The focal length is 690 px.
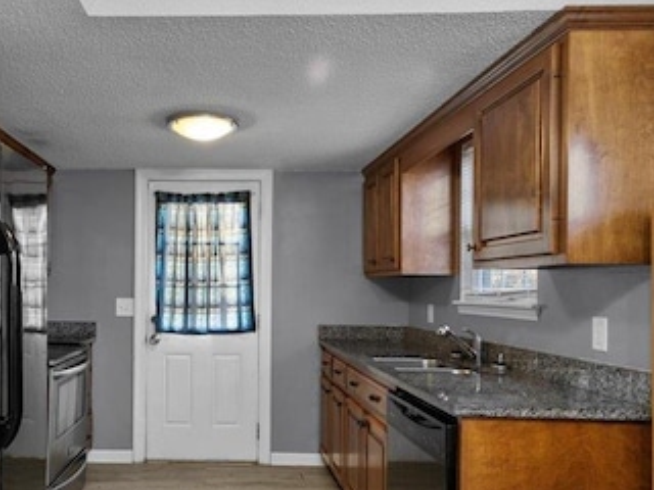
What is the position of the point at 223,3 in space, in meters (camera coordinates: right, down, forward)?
(-0.33, -0.76, 2.22)

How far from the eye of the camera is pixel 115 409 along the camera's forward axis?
16.0ft

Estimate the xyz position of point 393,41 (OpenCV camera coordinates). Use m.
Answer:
(0.22, -0.70, 2.55)

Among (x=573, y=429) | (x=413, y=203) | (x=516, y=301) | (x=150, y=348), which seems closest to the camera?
(x=573, y=429)

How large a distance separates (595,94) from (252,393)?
3.39 metres

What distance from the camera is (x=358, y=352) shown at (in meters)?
4.49

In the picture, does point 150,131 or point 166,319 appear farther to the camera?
point 166,319

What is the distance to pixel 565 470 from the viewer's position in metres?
2.18

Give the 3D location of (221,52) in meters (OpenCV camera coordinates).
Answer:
(-0.39, -0.71, 2.58)

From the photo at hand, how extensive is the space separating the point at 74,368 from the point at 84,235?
1383mm

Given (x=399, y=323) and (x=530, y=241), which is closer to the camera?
(x=530, y=241)

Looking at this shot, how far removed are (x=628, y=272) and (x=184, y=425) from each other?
3.42 meters

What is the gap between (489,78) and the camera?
114 inches

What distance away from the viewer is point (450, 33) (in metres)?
2.51

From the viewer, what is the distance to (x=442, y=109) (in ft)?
11.3

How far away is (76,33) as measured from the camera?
234 centimetres

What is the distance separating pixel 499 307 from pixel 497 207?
2.84 ft

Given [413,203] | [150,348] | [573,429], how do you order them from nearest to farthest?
[573,429], [413,203], [150,348]

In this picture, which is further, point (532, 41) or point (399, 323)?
point (399, 323)

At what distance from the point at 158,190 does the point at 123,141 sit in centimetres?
97

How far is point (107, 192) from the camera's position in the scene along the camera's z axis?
497cm

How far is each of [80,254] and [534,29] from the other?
11.7 ft

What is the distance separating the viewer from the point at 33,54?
8.28 feet
